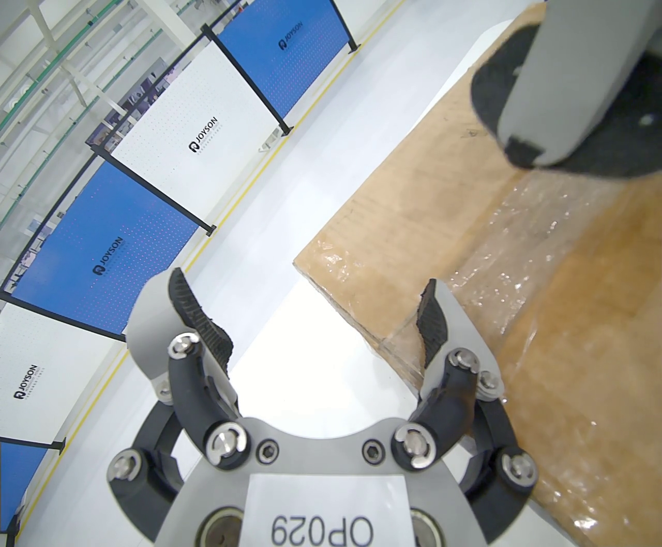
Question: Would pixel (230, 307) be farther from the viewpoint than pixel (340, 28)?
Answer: No

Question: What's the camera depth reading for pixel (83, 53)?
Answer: ~541 centimetres

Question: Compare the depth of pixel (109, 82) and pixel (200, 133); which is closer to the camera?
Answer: Pixel (200, 133)

